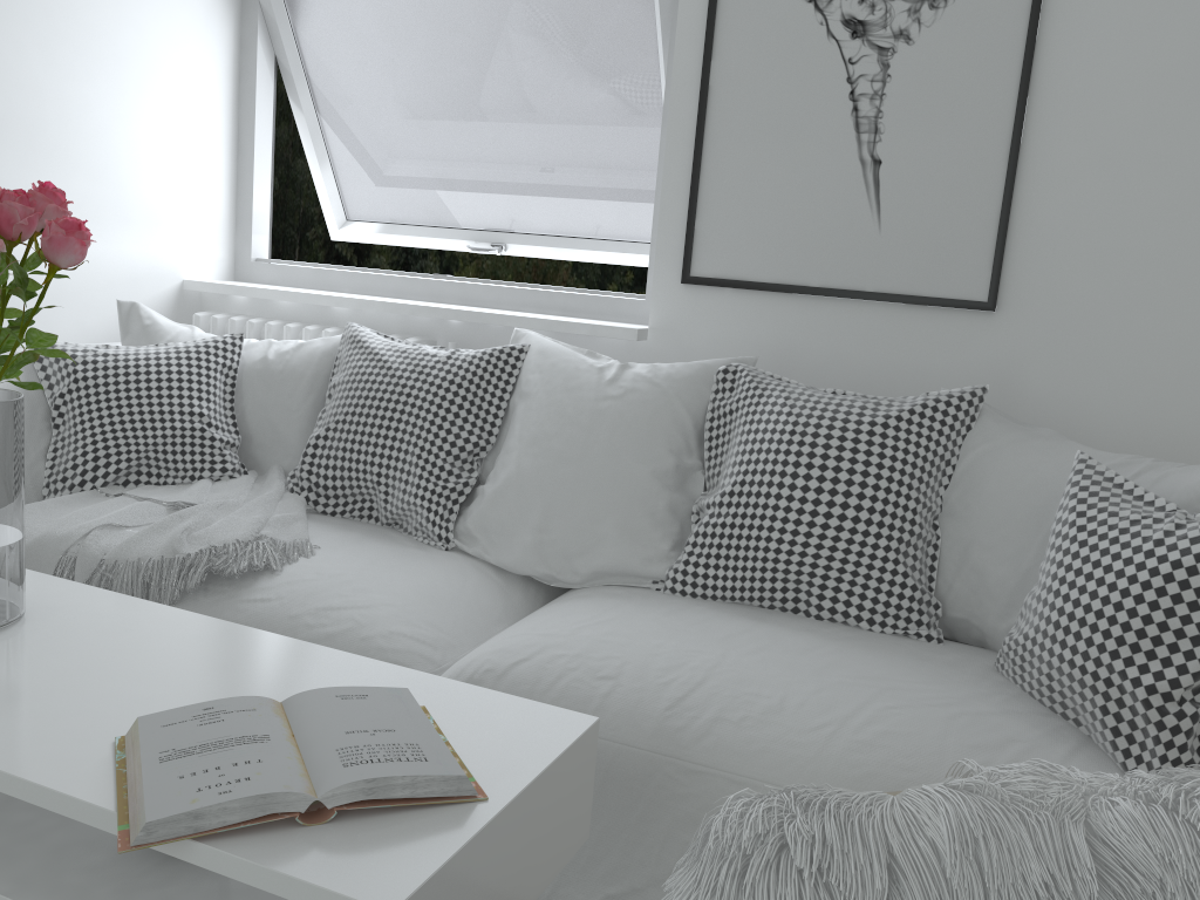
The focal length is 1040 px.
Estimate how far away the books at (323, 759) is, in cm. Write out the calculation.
Edges: (116, 834), (481, 785)
True size ≈ 38.3 cm
Size in the image = √((481 − 116)² + (834 − 785)²) = 368 px
Distance = focal length × true size ÷ size in the image = 1040 × 38.3 ÷ 368 = 108.2 cm
